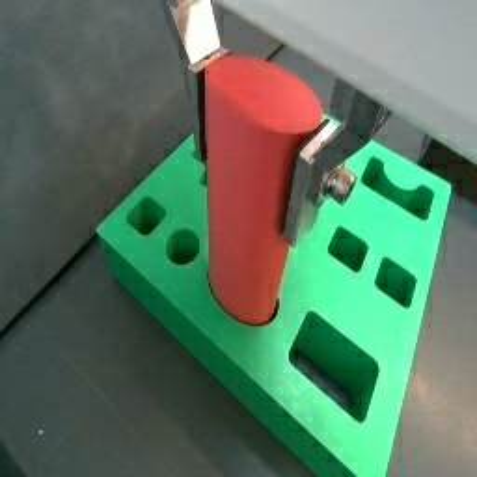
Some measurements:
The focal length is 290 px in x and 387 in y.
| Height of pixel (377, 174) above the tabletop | 38 millimeters. |
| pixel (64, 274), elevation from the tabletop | 0 millimeters. |
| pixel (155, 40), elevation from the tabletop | 75 millimeters. |
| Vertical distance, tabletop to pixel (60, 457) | 0 millimeters. |
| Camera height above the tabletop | 239 millimeters. |
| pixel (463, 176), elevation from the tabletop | 21 millimeters. |
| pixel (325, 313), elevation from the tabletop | 49 millimeters. |
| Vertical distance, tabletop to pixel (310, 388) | 49 millimeters. |
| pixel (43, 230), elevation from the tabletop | 28 millimeters. |
